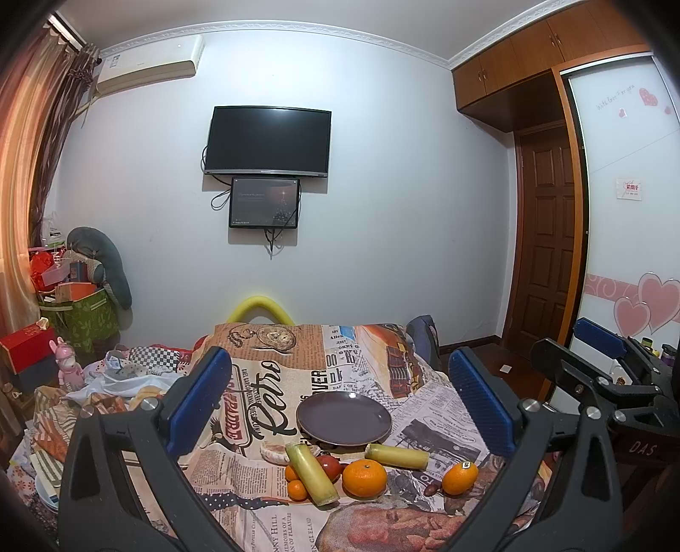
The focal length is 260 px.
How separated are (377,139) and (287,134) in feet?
1.951

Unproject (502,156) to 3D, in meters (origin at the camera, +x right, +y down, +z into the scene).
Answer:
(1.482, -1.078, 1.886)

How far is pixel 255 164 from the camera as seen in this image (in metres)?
1.319

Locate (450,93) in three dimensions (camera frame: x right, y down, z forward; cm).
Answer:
(90.2, -149.1, 164.4)

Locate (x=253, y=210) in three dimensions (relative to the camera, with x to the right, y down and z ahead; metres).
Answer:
(-0.482, -0.349, 1.359)

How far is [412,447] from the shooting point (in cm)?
40.7

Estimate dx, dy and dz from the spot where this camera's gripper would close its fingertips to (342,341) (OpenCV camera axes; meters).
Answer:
(0.006, 0.183, 0.699)

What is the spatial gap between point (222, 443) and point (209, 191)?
137.6 centimetres

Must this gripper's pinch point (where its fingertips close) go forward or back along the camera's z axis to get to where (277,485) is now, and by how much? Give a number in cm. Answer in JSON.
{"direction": "forward", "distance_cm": 16.6}

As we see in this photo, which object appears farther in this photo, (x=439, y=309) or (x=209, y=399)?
(x=439, y=309)

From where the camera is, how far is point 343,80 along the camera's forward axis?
1422mm

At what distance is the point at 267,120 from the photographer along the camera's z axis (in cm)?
128.8

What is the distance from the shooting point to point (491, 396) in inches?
2.98

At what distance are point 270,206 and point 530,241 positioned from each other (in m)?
2.034

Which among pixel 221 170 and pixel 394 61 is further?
pixel 394 61

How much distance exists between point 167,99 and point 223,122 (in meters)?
0.519

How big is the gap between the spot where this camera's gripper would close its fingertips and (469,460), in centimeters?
44.2

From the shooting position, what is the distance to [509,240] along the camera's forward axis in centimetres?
201.5

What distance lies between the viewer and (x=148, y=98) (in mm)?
1077

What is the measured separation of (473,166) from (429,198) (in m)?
0.564

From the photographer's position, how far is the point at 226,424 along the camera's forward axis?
40.9 cm

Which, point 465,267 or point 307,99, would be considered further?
point 465,267

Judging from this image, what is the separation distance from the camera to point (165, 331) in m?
1.372

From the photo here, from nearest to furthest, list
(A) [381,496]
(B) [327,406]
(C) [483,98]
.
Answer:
(A) [381,496] < (B) [327,406] < (C) [483,98]

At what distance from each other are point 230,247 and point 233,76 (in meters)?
1.141

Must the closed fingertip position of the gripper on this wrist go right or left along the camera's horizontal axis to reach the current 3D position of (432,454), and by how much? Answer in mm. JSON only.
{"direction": "right", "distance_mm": 170}

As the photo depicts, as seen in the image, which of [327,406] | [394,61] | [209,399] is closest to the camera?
[209,399]
